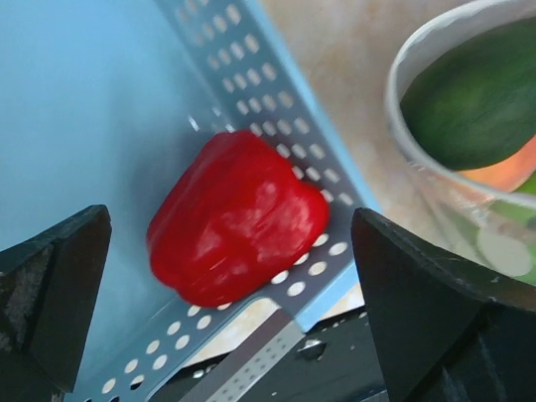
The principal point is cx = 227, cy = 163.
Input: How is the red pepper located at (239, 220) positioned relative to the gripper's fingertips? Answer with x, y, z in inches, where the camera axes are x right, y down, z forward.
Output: (0.2, 0.3, 2.1)
